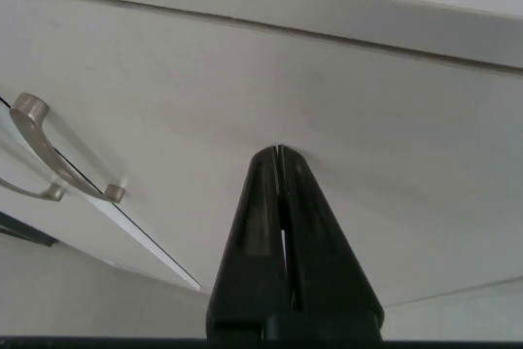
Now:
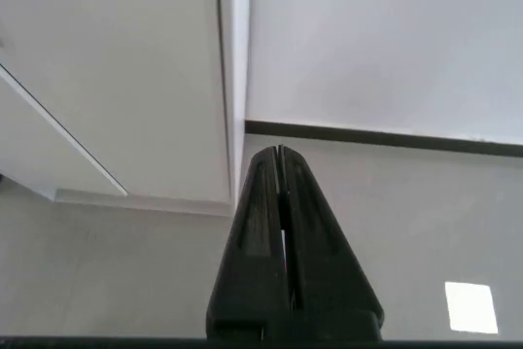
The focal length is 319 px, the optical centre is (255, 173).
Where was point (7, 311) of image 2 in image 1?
out of view
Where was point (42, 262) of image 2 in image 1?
hidden
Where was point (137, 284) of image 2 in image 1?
out of view
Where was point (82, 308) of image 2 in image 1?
out of view
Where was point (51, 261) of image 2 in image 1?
hidden
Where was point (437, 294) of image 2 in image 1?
out of view
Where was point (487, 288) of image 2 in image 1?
out of view
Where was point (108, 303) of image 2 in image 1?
out of view
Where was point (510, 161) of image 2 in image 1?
out of view
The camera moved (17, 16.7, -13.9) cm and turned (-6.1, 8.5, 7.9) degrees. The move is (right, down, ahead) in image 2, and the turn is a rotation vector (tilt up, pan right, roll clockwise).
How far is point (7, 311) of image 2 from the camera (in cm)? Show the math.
Match in image 1: out of view, so can't triangulate
Depth ≈ 88.1 cm
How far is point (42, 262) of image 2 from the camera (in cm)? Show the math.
Match in image 1: hidden, so can't triangulate
Depth ≈ 93.1 cm
